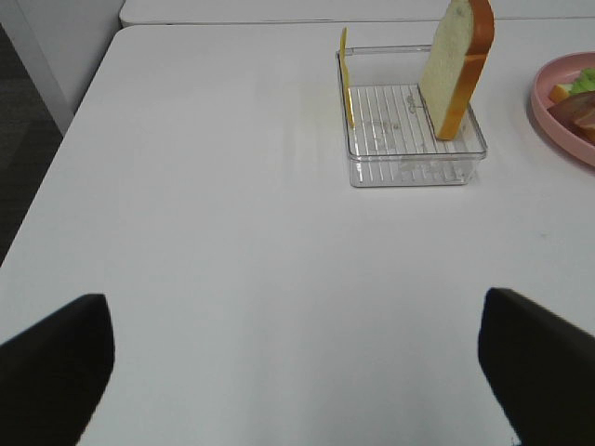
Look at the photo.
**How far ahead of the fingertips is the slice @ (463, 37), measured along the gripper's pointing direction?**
About 15 in

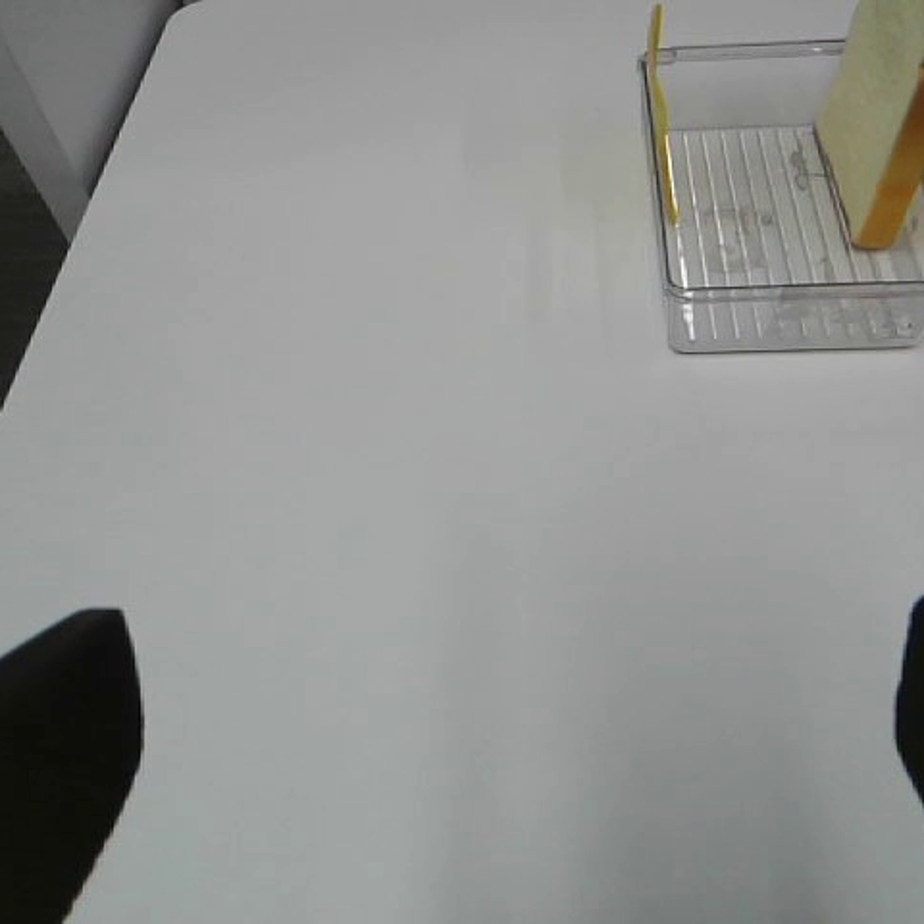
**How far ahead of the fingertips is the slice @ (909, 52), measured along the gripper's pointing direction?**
About 14 in

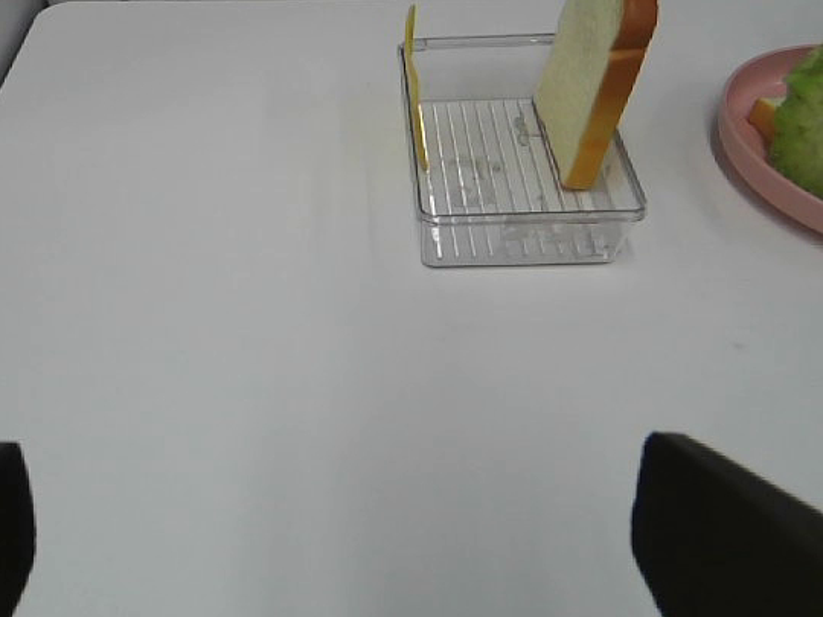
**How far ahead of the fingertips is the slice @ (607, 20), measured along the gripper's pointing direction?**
About 15 in

